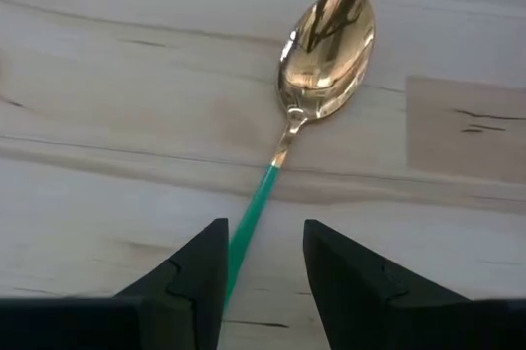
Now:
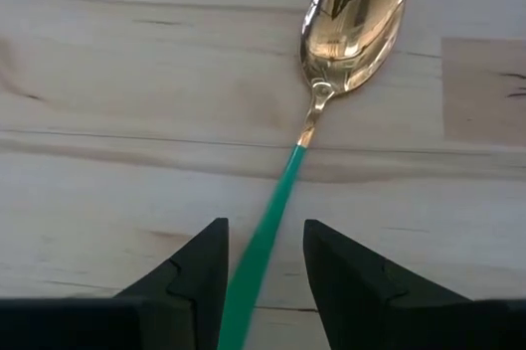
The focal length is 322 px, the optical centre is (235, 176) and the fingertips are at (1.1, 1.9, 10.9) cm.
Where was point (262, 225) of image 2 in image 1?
[234, 240]
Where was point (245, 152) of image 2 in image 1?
[221, 169]
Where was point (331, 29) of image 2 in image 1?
[306, 61]
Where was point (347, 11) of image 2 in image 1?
[321, 47]
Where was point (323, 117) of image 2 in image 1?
[296, 141]
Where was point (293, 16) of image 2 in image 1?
[272, 48]
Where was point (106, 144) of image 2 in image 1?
[87, 155]
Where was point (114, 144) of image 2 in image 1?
[95, 155]
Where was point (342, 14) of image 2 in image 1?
[316, 49]
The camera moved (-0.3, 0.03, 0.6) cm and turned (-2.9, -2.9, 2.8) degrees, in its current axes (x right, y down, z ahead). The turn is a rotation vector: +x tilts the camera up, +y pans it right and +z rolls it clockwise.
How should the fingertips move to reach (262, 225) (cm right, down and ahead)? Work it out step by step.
Match in image 1: (234, 240)
Lens distortion: small
Without the rotation = (234, 240) rotated by (2.9, 2.9, -2.8) degrees = (253, 223)
Shift in x = 253 - 262 = -9 px, too small to triangulate
Depth by eye: about 11.5 cm
Right of the camera = (x - centre x) * depth / focal length = (262 - 235) * 11.5 / 322 = 1.0 cm
Down from the camera = (y - centre y) * depth / focal length = (225 - 176) * 11.5 / 322 = 1.8 cm
From the fingertips = (right, down, depth) - fingertips = (1.0, 1.8, 11.5) - (1.1, 1.9, 10.9) = (-0.1, -0.1, 0.6) cm
Between the fingers? maybe
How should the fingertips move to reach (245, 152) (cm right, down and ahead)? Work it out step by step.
Match in image 1: (221, 169)
Lens distortion: small
Without the rotation = (221, 169) rotated by (2.9, 2.9, -2.8) degrees = (237, 153)
Shift in x = 237 - 245 = -8 px, too small to triangulate
Depth by eye: about 12.3 cm
Right of the camera = (x - centre x) * depth / focal length = (245 - 235) * 12.3 / 322 = 0.4 cm
Down from the camera = (y - centre y) * depth / focal length = (152 - 176) * 12.3 / 322 = -0.9 cm
From the fingertips = (right, down, depth) - fingertips = (0.4, -0.9, 12.3) - (1.1, 1.9, 10.9) = (-0.7, -2.8, 1.4) cm
Between the fingers? no
